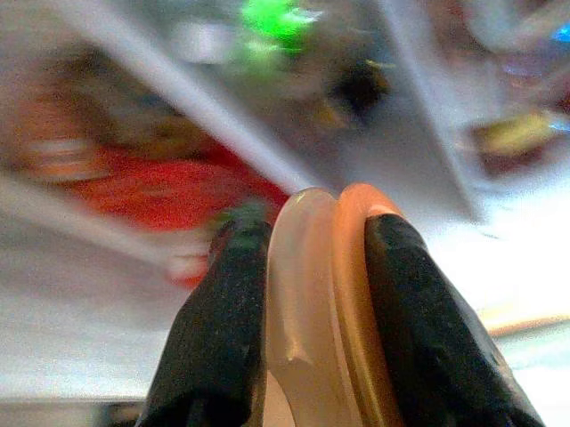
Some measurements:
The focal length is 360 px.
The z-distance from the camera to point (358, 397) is 6.1 cm.
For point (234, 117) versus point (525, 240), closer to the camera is point (234, 117).
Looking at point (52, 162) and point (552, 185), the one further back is point (552, 185).
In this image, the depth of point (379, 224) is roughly 8.6 cm.
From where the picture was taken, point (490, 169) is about 42.2 cm away.
